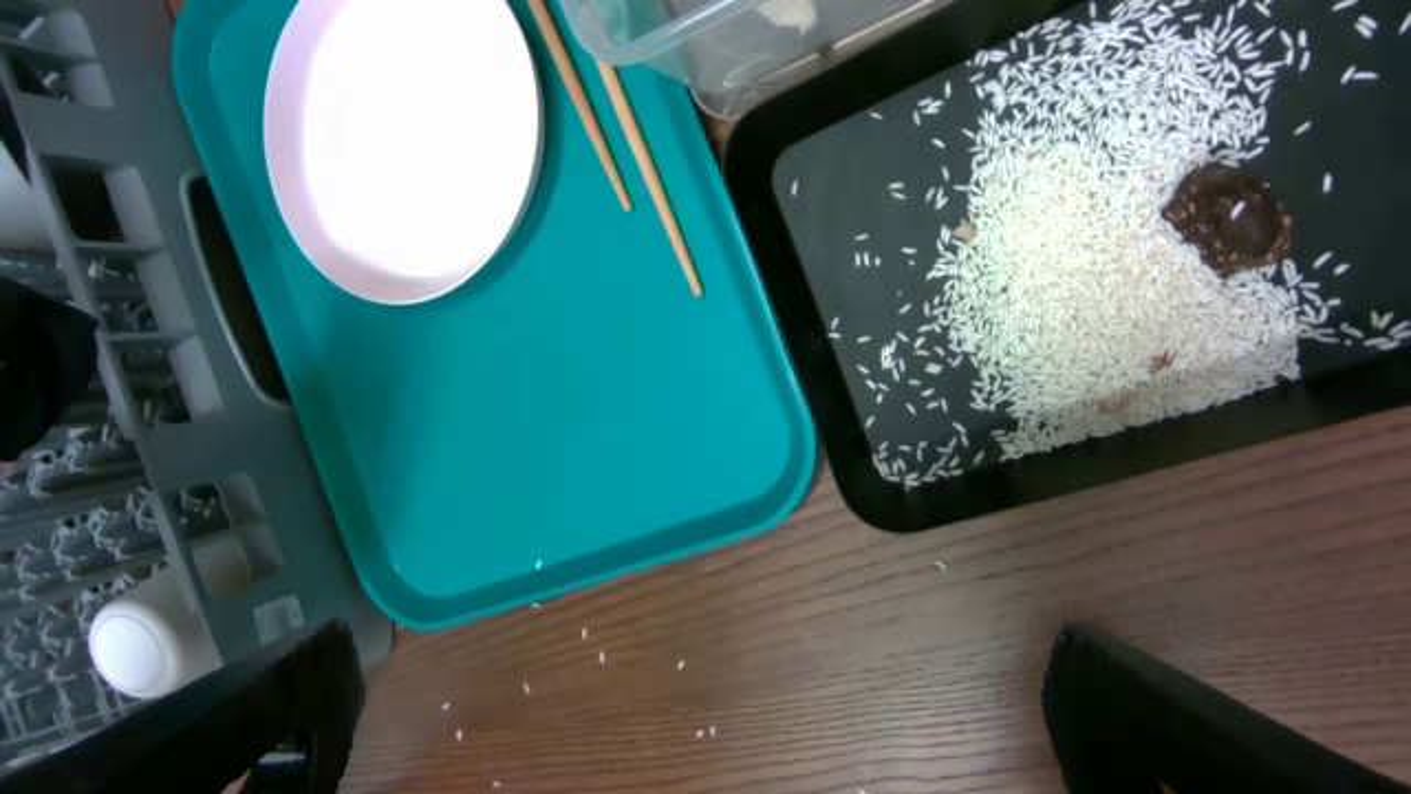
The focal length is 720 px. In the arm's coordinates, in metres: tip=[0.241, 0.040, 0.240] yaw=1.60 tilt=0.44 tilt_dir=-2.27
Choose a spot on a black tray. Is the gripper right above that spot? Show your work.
Black tray: pixel (889, 384)
Where the gripper would land: (884, 400)
Error right in the picture ≈ 0.002 m
Error up in the picture ≈ 0.007 m
Picture right, in the arm's axes = (cos(yaw), sin(yaw)) = (cos(1.60), sin(1.60)) = (-0.029, 1.000)
Picture up, in the arm's axes = (-sin(yaw), cos(yaw)) = (-1.000, -0.029)
Move = error right × picture right + error up × picture up = 0.002 × (-0.029, 1.000) + 0.007 × (-1.000, -0.029) = (-0.007, 0.002) m
New position = tip + move = (0.241, 0.040) + (-0.007, 0.002) = (0.234, 0.042) m
Distance to move = √((-0.007)² + 0.002²) = 0.007 m
Lined up (within 0.02 m)? 0.007 < 0.02, so yes
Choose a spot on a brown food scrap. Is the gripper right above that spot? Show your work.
Brown food scrap: pixel (1233, 212)
Where the gripper would land: (884, 400)
Error right in the picture ≈ 0.126 m
Error up in the picture ≈ 0.078 m
Picture right, in the arm's axes = (cos(yaw), sin(yaw)) = (cos(1.60), sin(1.60)) = (-0.029, 1.000)
Picture up, in the arm's axes = (-sin(yaw), cos(yaw)) = (-1.000, -0.029)
Move = error right × picture right + error up × picture up = 0.126 × (-0.029, 1.000) + 0.078 × (-1.000, -0.029) = (-0.082, 0.124) m
New position = tip + move = (0.241, 0.040) + (-0.082, 0.124) = (0.159, 0.164) m
Distance to move = √((-0.082)² + 0.124²) = 0.149 m
Lined up (within 0.02 m)? 0.149 ≥ 0.02, so no
